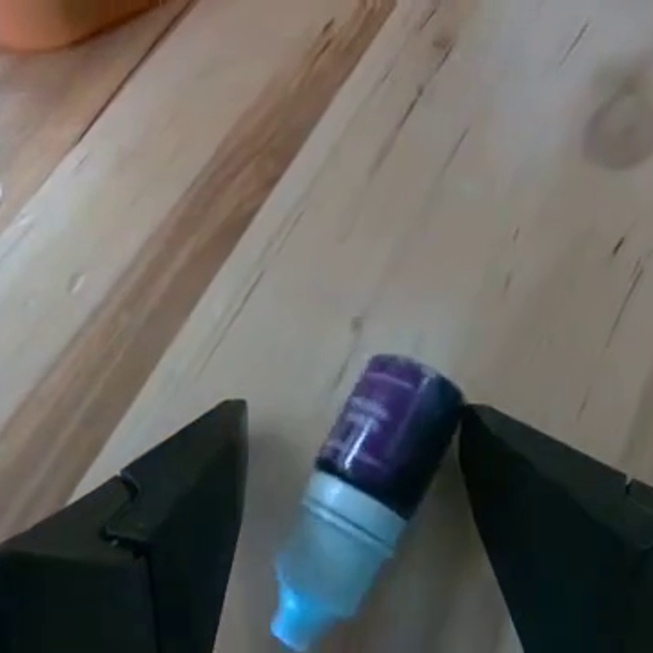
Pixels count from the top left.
The purple-labelled bottle at pixel column 376, row 463 closer than 0.03 m to the fingertips? Yes or no? Answer: yes
